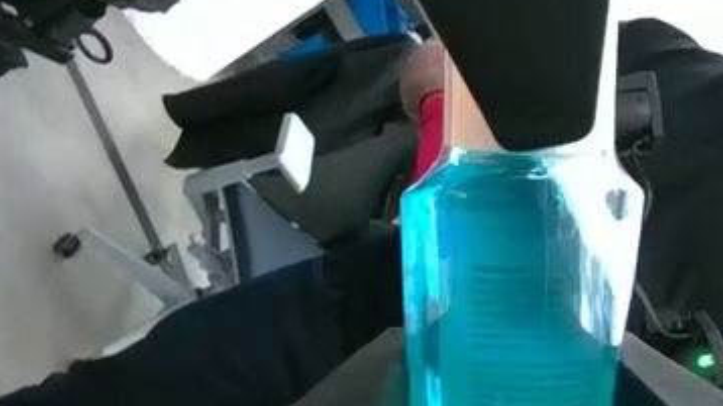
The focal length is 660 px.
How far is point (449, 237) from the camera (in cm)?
8.9
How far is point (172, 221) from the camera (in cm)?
248.5
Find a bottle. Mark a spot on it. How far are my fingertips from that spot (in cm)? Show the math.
Where the fingertips would meet: pixel (501, 359), depth ≈ 11.0 cm
Bottle: pixel (522, 219), depth ≈ 8.7 cm
Forward = object depth − fingertip depth = 8.7 − 11.0 = -2.3 cm
Right of the fingertips ≈ 0.1 cm
Down from the fingertips ≈ -2.2 cm
Straight-line distance = √(forward² + right² + down²) = √((-2.3)² + 0.1² + (-2.2)²) = 3.2 cm
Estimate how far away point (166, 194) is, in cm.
253.9
